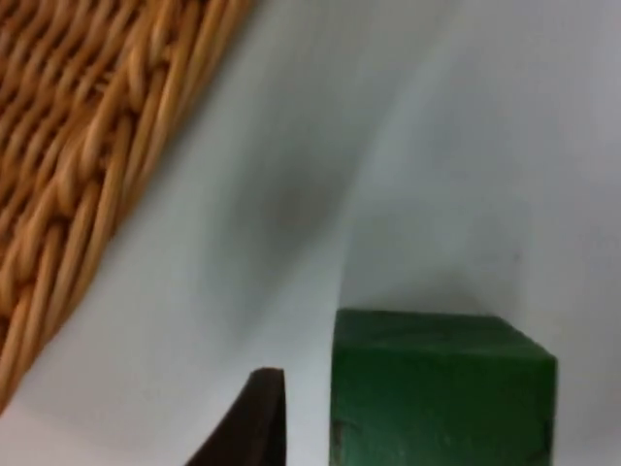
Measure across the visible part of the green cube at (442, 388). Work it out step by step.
Physical size ~ 4.8 cm
Opposite edges: (331, 387), (556, 390)
Size in pixels = sqrt((556 - 331)**2 + (390 - 387)**2) = 225 px
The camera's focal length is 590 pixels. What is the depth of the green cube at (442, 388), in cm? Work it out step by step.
Depth = focal length * physical size / size in pixels = 590 * 4.8 / 225 = 12.6 cm
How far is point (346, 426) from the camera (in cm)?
13.2
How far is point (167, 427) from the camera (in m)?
0.185
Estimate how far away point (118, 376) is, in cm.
18.6
